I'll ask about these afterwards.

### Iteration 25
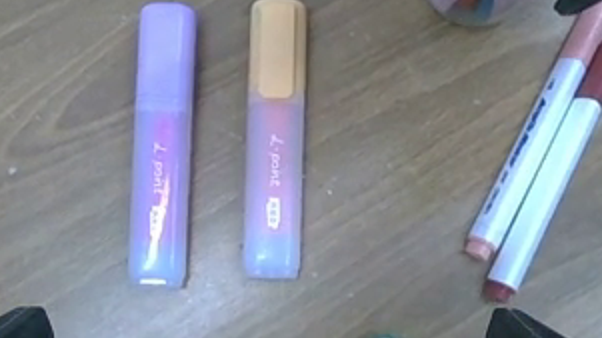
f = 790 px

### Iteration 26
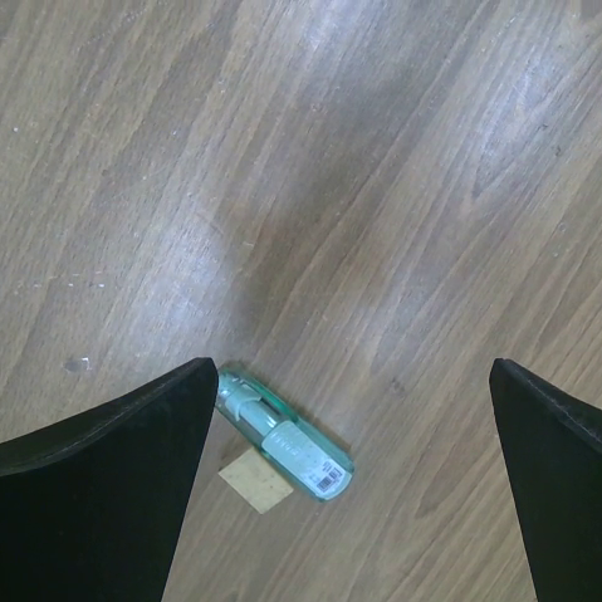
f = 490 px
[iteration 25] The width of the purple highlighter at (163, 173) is 0.9 inches.
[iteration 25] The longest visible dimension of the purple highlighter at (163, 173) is 4.6 inches.
